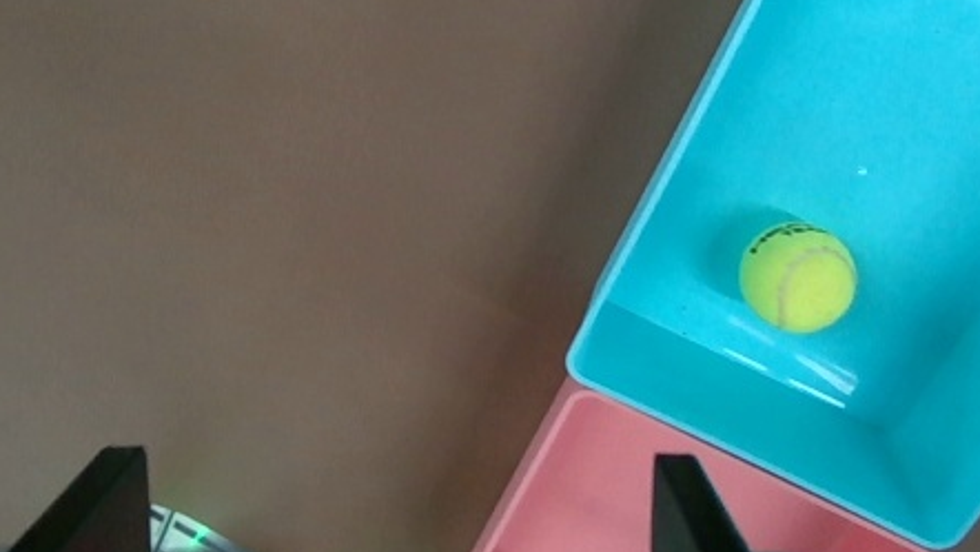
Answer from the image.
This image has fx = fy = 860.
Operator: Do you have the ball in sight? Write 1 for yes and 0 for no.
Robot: 1
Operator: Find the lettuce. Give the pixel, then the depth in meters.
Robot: Not in frame
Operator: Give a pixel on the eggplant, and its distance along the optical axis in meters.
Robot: Can't see any eggplant
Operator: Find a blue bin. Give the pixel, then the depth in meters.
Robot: (684, 225), 0.561 m
